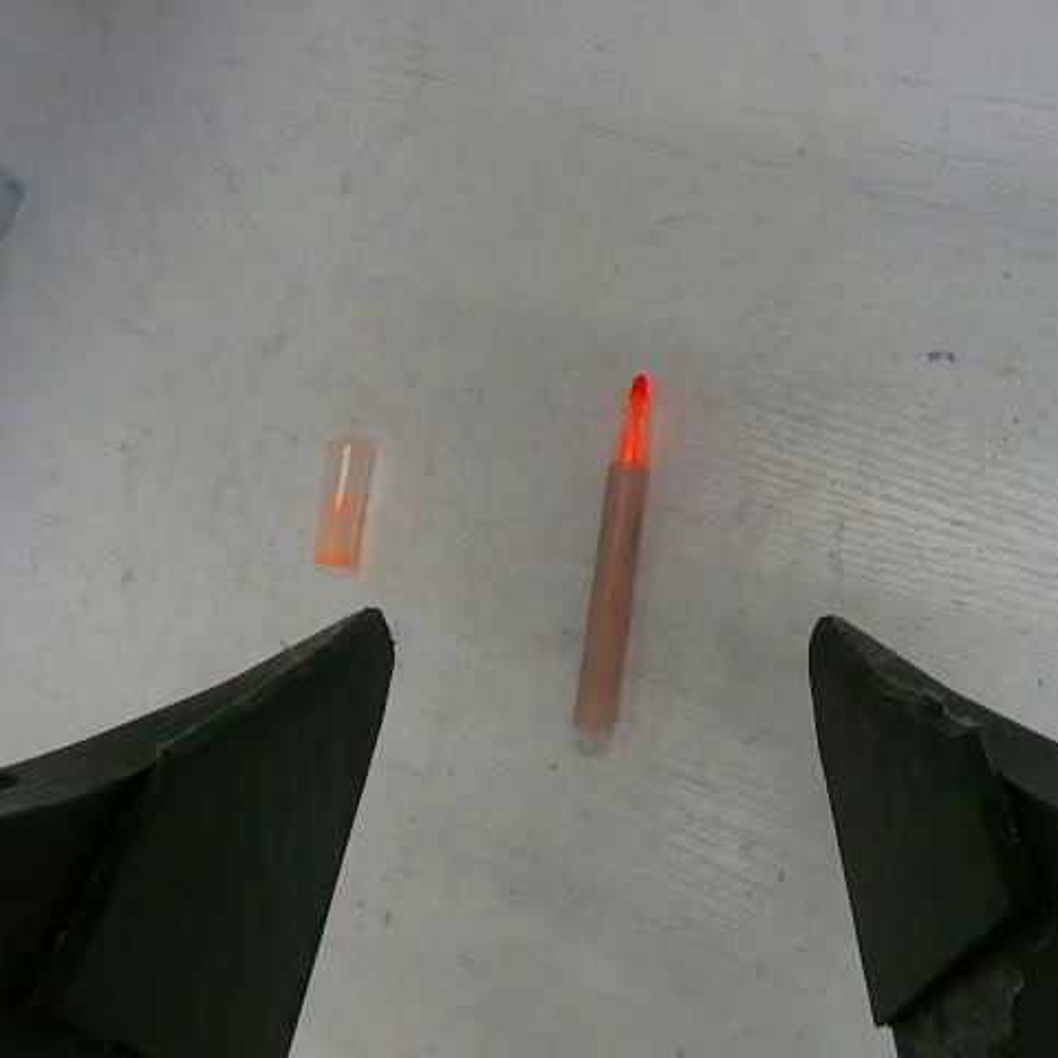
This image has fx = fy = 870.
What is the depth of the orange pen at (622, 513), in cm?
25.0
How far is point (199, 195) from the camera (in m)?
0.295
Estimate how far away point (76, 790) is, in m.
0.074
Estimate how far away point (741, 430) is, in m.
0.246
